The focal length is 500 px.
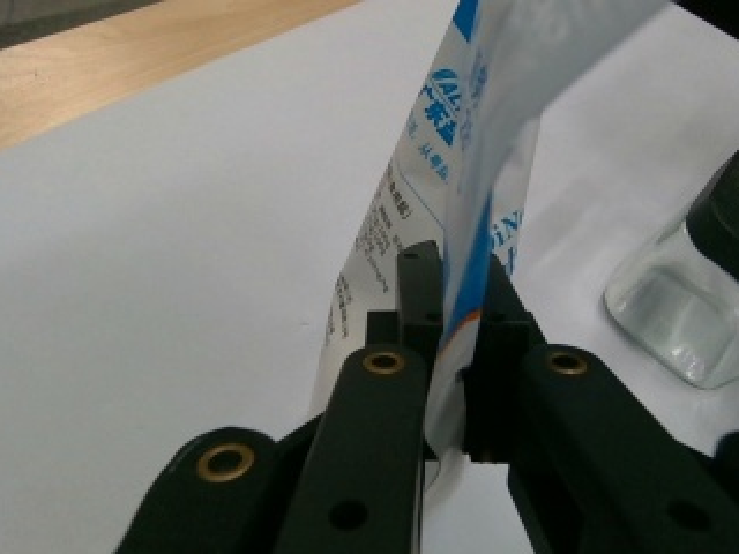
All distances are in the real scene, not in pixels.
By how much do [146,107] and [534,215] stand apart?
222 millimetres

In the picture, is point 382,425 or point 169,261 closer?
point 382,425

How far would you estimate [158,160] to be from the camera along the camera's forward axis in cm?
25.6

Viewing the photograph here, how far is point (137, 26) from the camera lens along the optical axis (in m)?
0.340

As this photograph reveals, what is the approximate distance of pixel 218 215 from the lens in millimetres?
244

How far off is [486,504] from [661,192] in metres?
0.241

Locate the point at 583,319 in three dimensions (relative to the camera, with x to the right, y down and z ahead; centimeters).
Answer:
(10.9, 2.2, 25.0)

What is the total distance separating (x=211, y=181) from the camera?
255 mm

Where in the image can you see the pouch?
(481, 139)

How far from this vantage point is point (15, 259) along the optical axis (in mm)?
214

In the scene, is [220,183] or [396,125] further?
[396,125]

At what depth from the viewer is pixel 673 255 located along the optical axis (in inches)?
8.17

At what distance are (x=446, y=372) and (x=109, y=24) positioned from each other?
0.363 meters

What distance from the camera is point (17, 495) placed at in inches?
6.63

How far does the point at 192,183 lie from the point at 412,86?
0.160 meters

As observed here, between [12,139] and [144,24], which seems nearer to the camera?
[12,139]

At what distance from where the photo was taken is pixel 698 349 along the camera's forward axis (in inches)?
8.75

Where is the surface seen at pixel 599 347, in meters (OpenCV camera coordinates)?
(0.114, 0.035, 0.243)
